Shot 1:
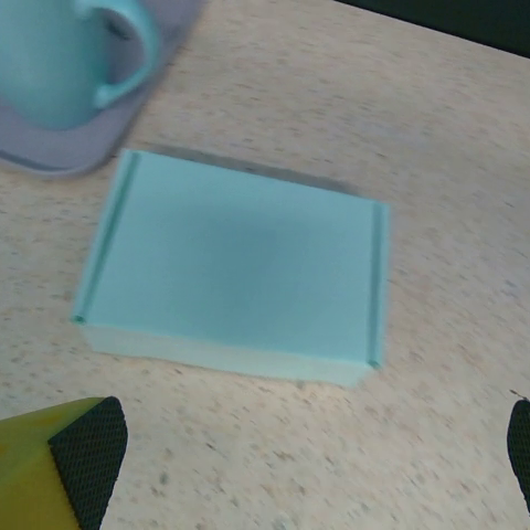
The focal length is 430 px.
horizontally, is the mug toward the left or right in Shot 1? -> left
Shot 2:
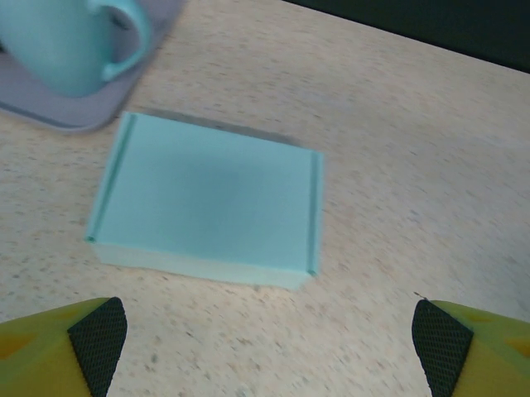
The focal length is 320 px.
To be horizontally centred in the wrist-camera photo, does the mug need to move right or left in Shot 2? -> right
